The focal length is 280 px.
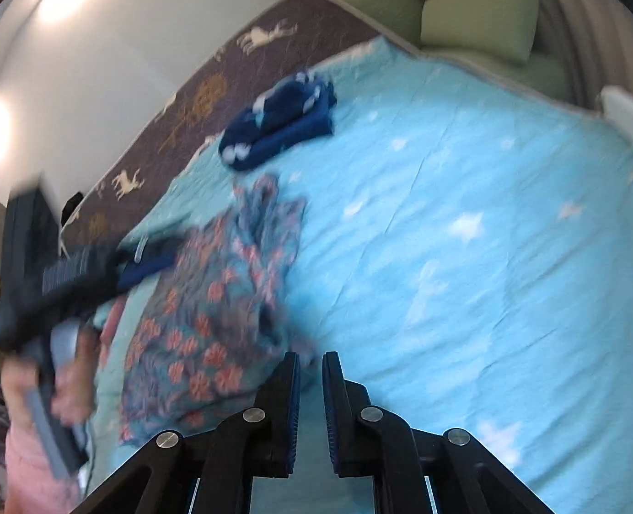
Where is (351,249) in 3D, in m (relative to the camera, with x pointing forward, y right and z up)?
(0.216, 0.027, 0.006)

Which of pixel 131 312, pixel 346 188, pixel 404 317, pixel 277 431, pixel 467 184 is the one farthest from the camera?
pixel 131 312

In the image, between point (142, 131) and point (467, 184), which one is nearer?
point (467, 184)

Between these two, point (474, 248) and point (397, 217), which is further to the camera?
point (397, 217)

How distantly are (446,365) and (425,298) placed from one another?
0.146ft

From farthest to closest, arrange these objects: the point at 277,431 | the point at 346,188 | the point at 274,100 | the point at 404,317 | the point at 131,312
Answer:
the point at 131,312, the point at 274,100, the point at 346,188, the point at 404,317, the point at 277,431

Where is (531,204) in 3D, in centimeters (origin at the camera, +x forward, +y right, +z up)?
(17.1, 16.8, 4.6)

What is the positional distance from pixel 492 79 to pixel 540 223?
52.9 cm

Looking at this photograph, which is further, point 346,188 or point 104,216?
point 104,216

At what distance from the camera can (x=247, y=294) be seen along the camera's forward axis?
193 mm

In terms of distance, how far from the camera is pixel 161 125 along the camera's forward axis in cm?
112.3

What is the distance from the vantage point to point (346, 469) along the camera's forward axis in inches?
2.32

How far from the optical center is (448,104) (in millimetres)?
391

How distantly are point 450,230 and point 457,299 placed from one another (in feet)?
0.202

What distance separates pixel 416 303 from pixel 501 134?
268mm

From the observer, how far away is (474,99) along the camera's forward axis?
0.378 metres

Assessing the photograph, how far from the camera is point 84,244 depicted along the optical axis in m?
1.241

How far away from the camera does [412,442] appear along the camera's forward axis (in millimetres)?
59

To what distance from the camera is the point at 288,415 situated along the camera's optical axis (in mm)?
78

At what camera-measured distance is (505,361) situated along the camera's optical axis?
10.8 cm

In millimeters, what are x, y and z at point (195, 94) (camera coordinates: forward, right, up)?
(1054, -541, 762)

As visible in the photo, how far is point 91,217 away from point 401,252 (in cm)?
171.0

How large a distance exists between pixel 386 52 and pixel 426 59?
0.163 m
